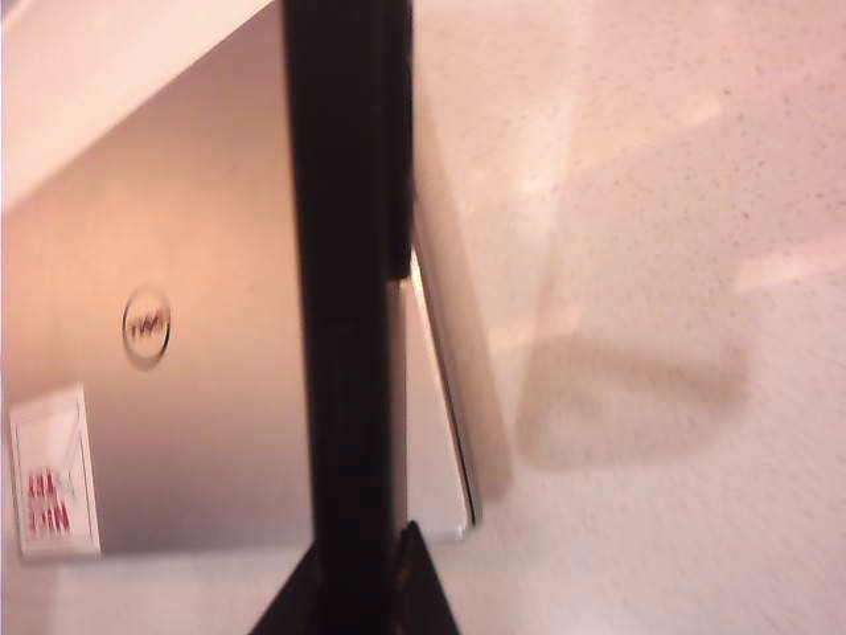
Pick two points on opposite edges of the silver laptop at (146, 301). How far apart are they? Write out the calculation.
Actual size ≈ 21.6 cm
Opposite edges: (137, 112), (160, 549)
Size in pixels = √((160 - 137)² + (549 - 112)²) = 438 px
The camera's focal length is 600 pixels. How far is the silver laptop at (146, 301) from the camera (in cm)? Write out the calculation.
Distance = focal length · actual size / size in pixels = 600 · 21.6 / 438 = 29.6 cm
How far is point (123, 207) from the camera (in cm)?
31.2
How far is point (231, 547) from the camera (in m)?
0.262
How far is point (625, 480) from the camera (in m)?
0.192
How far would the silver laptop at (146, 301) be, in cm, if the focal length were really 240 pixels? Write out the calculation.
Distance = focal length · actual size / size in pixels = 240 · 21.6 / 438 = 11.8 cm
